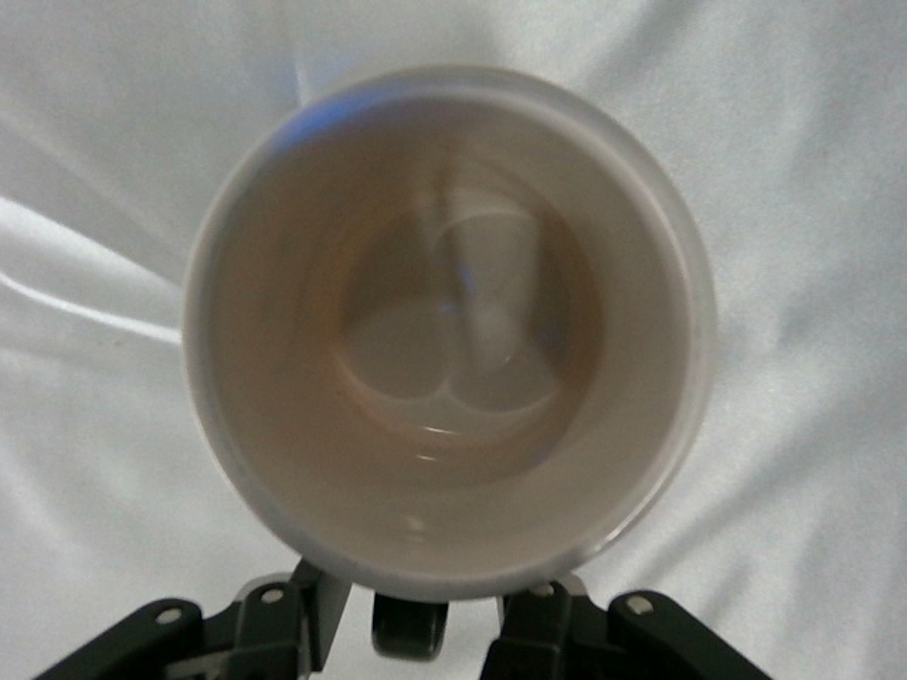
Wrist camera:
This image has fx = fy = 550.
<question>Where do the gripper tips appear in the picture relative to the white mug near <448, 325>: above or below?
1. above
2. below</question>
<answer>2</answer>
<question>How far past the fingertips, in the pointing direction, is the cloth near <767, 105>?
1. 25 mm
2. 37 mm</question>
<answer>1</answer>
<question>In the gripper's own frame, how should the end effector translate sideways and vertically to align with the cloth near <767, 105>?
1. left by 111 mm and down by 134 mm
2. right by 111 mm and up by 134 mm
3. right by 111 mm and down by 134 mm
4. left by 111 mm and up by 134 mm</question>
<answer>2</answer>
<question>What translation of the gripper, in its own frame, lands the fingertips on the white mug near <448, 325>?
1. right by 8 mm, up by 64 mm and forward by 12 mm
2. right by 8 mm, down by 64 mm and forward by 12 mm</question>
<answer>1</answer>
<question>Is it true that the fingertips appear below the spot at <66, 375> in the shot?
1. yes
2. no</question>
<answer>1</answer>
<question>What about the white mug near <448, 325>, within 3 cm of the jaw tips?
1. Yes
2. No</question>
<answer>2</answer>
